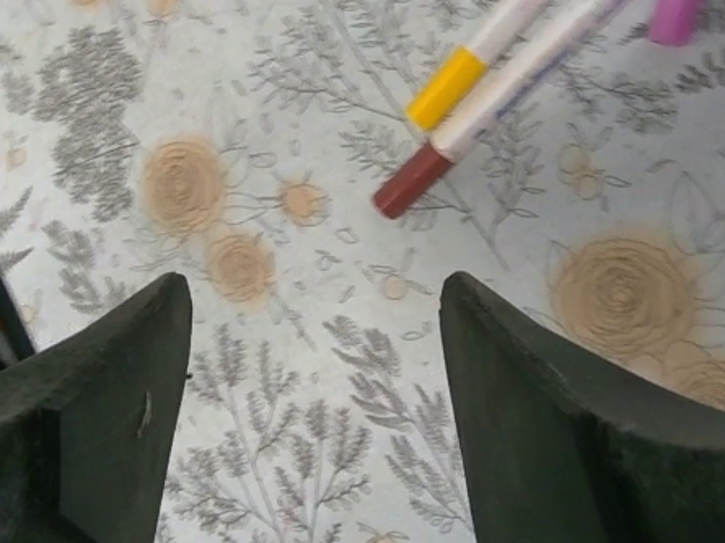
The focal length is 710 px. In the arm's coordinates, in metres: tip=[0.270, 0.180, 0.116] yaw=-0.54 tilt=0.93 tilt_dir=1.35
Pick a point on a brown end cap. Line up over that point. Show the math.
Brown end cap: pixel (424, 168)
Spot straight below the gripper: (440, 248)
Error right in the image ≈ -0.003 m
Error up in the image ≈ 0.028 m
Image right, in the arm's axes = (cos(yaw), sin(yaw)) = (cos(-0.54), sin(-0.54)) = (0.858, -0.514)
Image up, in the arm's axes = (-sin(yaw), cos(yaw)) = (0.514, 0.858)
Move = error right · image right + error up · image up = -0.003 · (0.858, -0.514) + 0.028 · (0.514, 0.858) = (0.012, 0.026) m
Goal = tip + move = (0.270, 0.180) + (0.012, 0.026) = (0.282, 0.206) m
Distance to move = √(0.012² + 0.026²) = 0.029 m
Lined up to begin with (within 0.02 m)? 0.029 ≥ 0.02, so no
